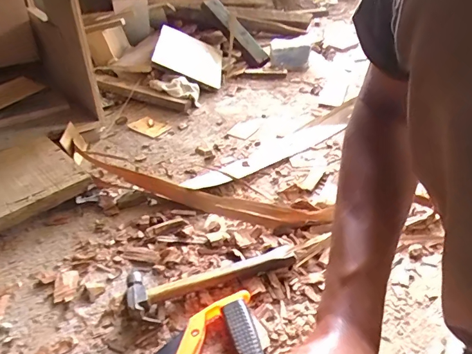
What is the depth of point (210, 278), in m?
0.59
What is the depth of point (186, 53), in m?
1.23
